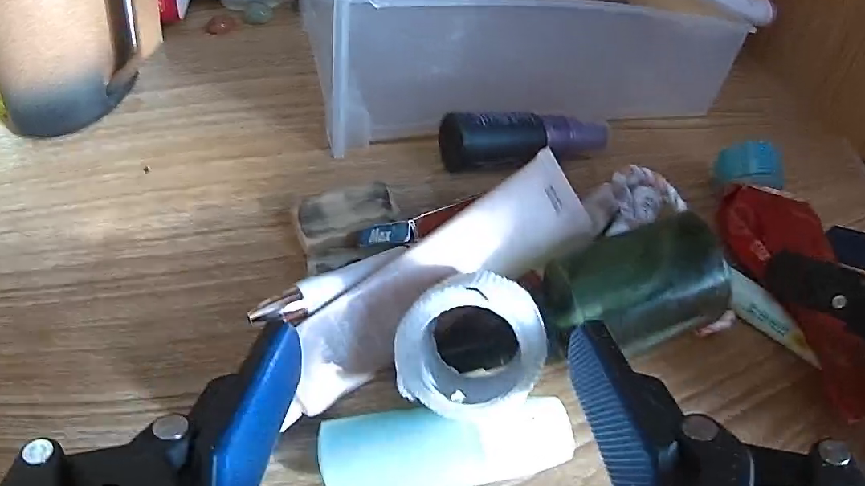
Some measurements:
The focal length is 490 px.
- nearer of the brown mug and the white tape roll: white tape roll
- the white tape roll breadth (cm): 3.9
